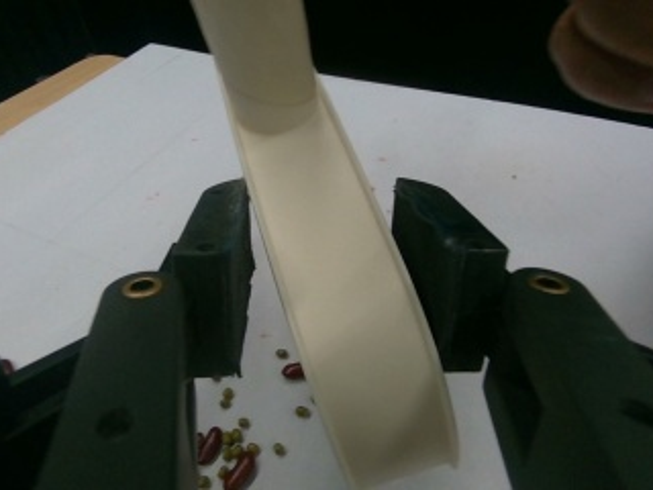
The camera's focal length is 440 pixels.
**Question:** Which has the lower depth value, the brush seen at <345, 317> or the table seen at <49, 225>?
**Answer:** the brush

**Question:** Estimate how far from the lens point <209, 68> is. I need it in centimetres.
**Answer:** 46.3 centimeters

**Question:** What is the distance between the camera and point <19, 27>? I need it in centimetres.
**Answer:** 140.6 centimeters

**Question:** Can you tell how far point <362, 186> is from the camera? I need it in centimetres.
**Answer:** 10.2 centimeters

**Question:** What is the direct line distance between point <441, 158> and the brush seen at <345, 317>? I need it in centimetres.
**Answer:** 27.9 centimeters

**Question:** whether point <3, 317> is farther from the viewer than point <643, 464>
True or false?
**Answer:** true

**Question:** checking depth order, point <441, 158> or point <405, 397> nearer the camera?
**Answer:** point <405, 397>

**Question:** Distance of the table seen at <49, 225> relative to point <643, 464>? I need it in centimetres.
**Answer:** 32.4 centimeters

